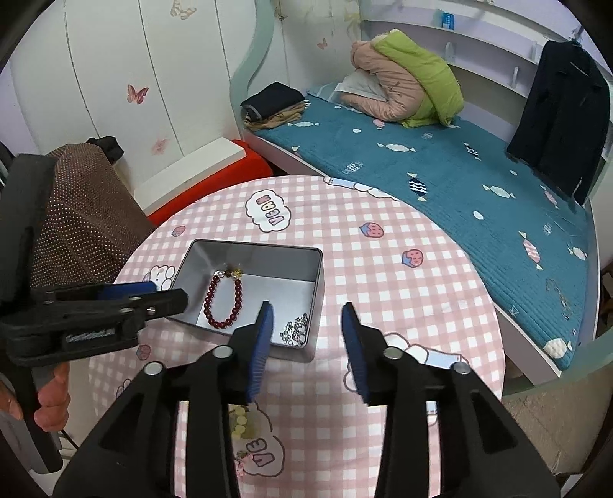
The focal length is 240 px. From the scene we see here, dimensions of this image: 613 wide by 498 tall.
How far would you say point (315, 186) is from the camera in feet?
1.21

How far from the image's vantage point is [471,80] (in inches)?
36.37

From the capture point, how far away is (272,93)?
3.568ft

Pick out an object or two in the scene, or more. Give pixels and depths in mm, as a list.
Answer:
- teal quilted cover (460, 184): 755 mm

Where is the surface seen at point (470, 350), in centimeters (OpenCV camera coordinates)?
(17.9, 11.0, 19.4)

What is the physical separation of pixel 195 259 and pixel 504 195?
1.07m

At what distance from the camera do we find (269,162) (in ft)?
4.09

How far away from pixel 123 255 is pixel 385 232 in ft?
2.20

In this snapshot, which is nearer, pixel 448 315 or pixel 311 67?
pixel 448 315

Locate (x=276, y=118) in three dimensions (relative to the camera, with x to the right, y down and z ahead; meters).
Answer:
(-0.154, -0.688, 1.105)

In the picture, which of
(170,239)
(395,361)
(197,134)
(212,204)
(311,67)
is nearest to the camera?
(395,361)

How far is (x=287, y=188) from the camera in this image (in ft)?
1.23

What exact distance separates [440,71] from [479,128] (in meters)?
0.51

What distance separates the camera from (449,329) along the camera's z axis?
0.21m

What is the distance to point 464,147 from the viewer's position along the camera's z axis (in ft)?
3.03

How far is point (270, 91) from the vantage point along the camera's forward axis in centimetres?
109.3

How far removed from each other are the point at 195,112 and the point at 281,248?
126.2cm

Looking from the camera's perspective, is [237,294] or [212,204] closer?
[237,294]
